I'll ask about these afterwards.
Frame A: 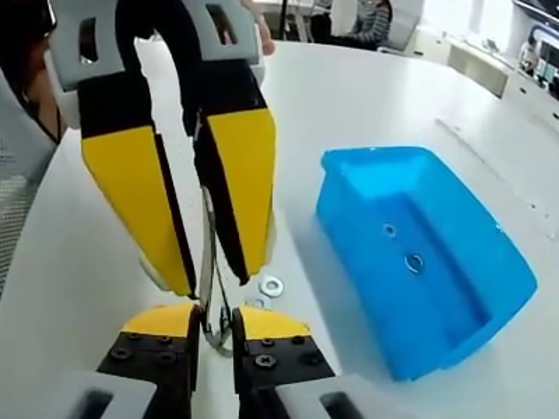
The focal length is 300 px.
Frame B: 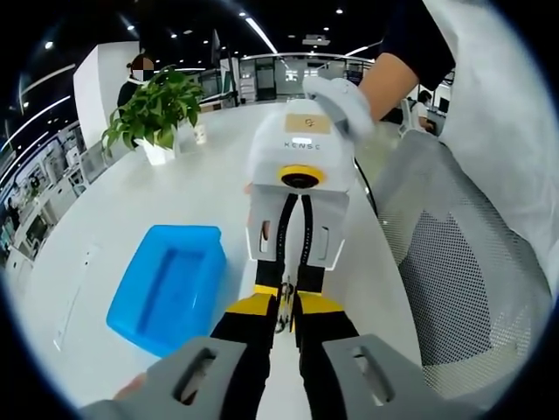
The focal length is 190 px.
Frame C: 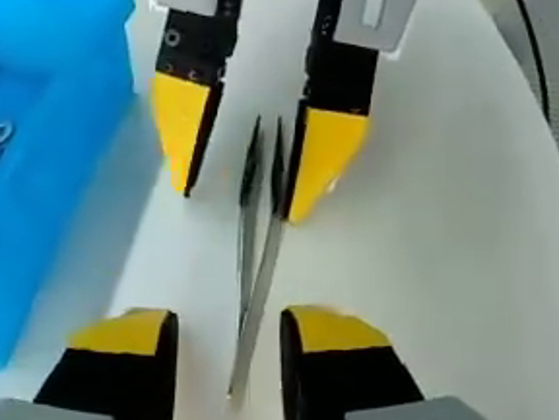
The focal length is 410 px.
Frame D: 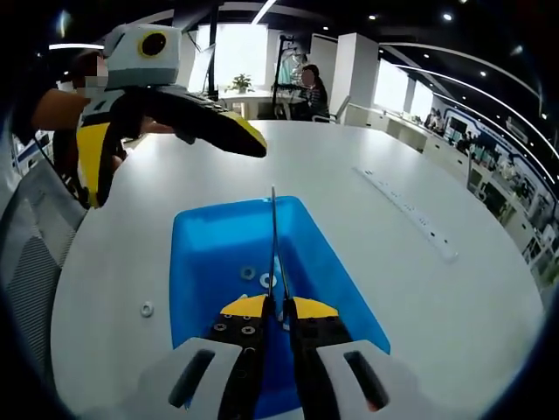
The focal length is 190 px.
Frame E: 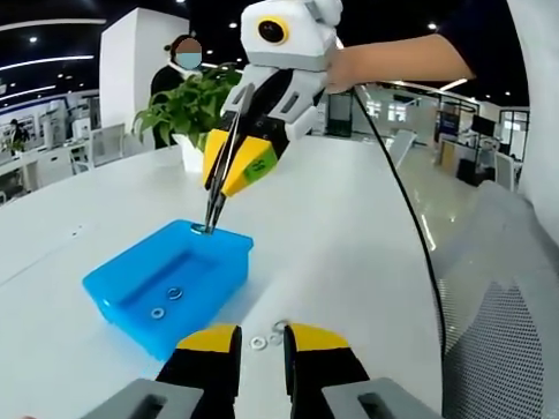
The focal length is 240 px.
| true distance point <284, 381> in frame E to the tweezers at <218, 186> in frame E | 17.0 cm |
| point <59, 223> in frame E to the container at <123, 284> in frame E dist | 35.3 cm |
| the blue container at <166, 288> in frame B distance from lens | 20.3 cm |
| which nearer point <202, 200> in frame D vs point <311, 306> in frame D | point <311, 306> in frame D |
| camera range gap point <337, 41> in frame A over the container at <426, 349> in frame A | 189.0 cm |
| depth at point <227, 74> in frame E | 64.5 cm |
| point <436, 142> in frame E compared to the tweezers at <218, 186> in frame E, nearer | the tweezers at <218, 186> in frame E |
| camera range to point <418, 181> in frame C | 18.0 cm |
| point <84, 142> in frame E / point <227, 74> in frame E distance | 237.0 cm |
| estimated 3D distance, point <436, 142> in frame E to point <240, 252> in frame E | 624.6 cm |
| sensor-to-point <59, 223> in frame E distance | 38.1 cm |
